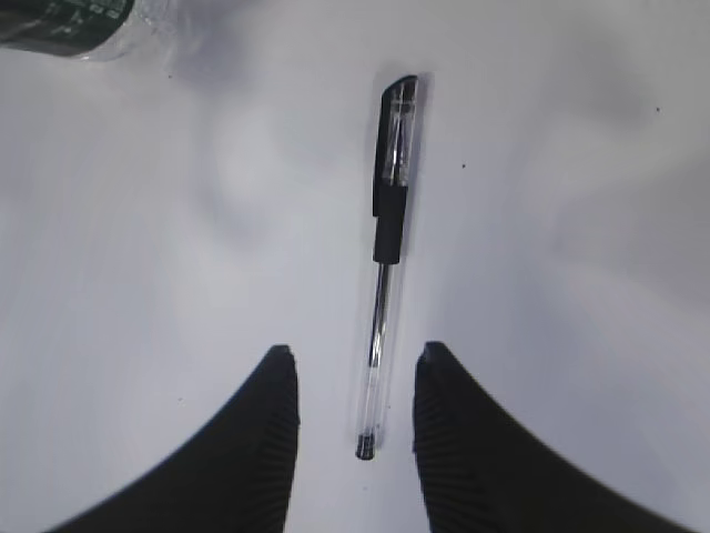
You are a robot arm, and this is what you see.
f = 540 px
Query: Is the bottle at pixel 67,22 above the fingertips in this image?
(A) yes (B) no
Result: (A) yes
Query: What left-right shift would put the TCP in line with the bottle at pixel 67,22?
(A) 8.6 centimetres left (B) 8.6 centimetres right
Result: (A) 8.6 centimetres left
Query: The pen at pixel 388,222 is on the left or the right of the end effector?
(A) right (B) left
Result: (A) right
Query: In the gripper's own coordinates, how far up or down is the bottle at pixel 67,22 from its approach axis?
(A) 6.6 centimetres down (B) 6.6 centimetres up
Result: (B) 6.6 centimetres up
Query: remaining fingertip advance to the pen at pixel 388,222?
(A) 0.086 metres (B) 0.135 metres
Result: (A) 0.086 metres
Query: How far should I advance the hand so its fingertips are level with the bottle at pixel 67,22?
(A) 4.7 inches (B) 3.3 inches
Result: (B) 3.3 inches
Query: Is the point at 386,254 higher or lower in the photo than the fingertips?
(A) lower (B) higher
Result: (B) higher
